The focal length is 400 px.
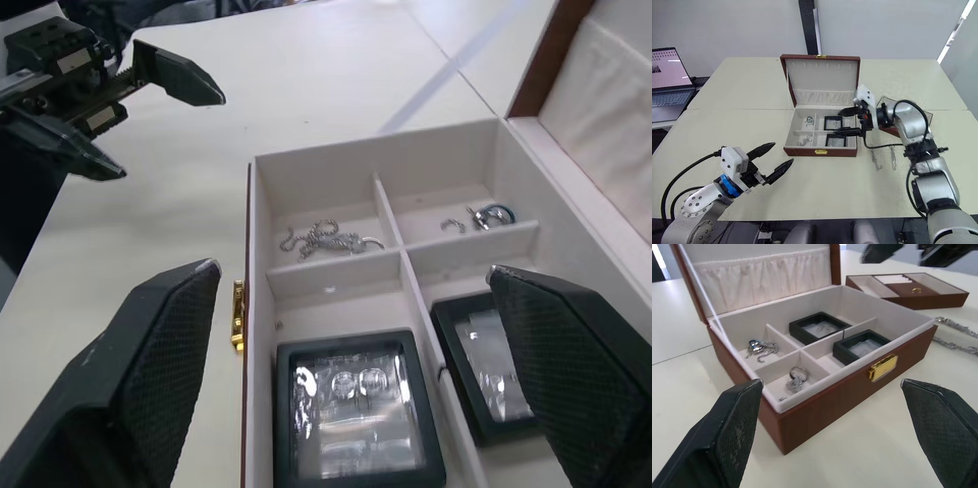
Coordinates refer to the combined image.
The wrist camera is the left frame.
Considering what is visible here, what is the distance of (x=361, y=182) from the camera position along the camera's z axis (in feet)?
0.873

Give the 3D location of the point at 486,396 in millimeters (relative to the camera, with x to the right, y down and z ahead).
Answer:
(73, 70, 177)

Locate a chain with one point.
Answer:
(323, 240)

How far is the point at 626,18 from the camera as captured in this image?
0.184 meters

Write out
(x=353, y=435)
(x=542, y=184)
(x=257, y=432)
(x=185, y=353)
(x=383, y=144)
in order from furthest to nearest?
1. (x=383, y=144)
2. (x=542, y=184)
3. (x=353, y=435)
4. (x=257, y=432)
5. (x=185, y=353)

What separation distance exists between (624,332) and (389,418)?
5.28 inches

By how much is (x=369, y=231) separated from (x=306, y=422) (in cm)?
13.1

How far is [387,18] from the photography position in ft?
1.689

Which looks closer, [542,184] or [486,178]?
[542,184]

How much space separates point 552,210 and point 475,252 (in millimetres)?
45

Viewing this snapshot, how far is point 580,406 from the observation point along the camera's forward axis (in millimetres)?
69

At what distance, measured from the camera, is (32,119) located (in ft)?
0.651

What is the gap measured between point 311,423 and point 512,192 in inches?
7.00

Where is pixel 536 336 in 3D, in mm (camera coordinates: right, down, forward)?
(44, 20, 81)

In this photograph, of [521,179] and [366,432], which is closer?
[366,432]

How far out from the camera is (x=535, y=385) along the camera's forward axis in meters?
0.082

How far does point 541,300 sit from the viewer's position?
80 mm

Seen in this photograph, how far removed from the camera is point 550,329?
76mm
